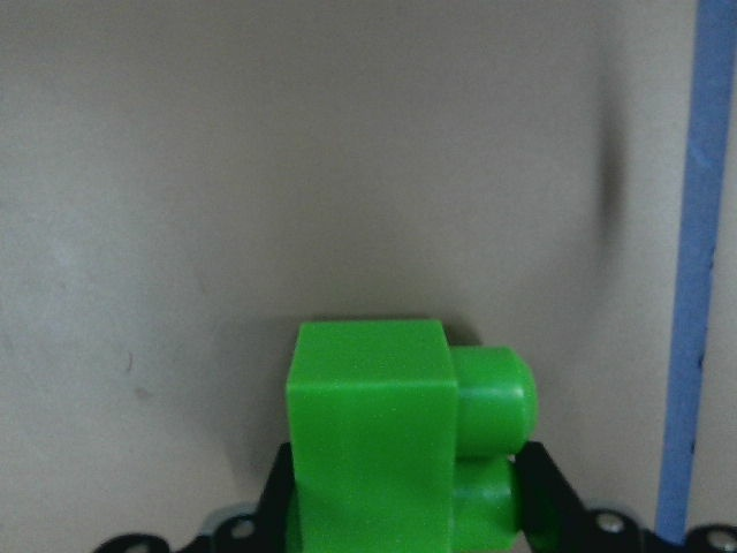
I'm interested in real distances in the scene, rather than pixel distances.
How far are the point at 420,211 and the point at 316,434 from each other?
0.060 m

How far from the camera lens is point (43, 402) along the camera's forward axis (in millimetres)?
157

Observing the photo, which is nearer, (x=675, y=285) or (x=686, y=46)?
(x=686, y=46)

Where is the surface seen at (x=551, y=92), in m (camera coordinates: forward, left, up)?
(0.127, -0.043, 0.044)

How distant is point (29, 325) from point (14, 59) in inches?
2.75

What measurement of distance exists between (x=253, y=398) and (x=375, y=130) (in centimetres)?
8.4

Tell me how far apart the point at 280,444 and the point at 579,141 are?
119 millimetres

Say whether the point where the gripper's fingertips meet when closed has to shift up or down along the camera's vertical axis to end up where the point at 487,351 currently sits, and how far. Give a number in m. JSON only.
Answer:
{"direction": "up", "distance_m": 0.039}

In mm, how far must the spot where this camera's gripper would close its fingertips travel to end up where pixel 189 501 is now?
72

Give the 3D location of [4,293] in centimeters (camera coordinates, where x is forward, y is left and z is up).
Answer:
(14.5, 10.0, -0.5)

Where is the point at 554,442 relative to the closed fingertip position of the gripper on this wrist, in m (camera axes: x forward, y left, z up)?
(0.003, -0.044, 0.007)

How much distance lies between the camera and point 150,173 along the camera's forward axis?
13.3 centimetres

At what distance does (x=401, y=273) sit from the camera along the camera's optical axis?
14.3 centimetres

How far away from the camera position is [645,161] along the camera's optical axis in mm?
133

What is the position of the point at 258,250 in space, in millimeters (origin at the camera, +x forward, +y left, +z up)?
(141, 30, 7)

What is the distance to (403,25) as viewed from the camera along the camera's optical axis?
0.122 m

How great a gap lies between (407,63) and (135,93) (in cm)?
6.4

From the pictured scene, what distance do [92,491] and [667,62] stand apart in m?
0.202

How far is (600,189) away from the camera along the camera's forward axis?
0.135 meters

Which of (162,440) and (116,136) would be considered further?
(162,440)

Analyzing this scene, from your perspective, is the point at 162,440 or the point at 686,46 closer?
the point at 686,46

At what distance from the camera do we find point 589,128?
0.130 m

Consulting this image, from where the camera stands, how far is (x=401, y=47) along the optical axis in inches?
4.85

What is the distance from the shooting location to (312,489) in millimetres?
122

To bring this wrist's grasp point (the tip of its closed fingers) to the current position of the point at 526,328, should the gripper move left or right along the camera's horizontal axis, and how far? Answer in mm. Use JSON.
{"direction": "right", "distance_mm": 32}
